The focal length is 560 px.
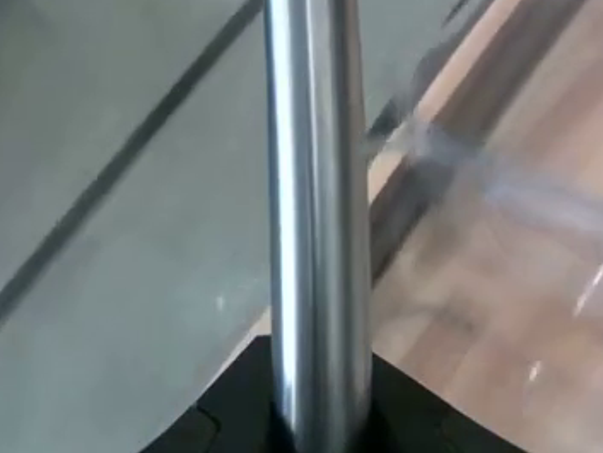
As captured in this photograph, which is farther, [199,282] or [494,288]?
[199,282]

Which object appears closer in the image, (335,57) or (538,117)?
(335,57)

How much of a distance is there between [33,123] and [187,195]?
0.706 m

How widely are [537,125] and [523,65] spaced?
0.037 m

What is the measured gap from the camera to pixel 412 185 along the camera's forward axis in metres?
0.282

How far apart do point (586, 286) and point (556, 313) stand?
0.018 m

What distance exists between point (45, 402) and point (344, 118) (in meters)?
1.380

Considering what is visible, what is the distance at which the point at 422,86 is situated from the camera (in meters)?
0.302

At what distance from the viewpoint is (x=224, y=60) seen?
1.609 metres

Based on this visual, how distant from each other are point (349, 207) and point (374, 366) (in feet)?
0.099

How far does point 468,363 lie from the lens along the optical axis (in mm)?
243

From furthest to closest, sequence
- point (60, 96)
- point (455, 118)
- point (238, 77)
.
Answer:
point (60, 96), point (238, 77), point (455, 118)

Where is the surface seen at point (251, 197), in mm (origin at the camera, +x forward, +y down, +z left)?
(1347, -69, 123)

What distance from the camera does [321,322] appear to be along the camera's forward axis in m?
0.070

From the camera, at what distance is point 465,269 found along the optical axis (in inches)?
10.36

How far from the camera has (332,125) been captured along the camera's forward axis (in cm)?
7.4

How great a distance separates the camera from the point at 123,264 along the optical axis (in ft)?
4.477

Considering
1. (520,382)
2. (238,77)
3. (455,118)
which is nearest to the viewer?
(520,382)

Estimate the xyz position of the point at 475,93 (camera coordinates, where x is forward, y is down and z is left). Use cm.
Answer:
(29.5, -6.7, -8.8)

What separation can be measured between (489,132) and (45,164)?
5.259ft

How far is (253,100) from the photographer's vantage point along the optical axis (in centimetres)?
150.5

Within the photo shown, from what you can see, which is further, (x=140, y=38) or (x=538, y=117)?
(x=140, y=38)

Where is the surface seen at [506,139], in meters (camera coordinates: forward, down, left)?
(0.290, -0.043, -0.102)
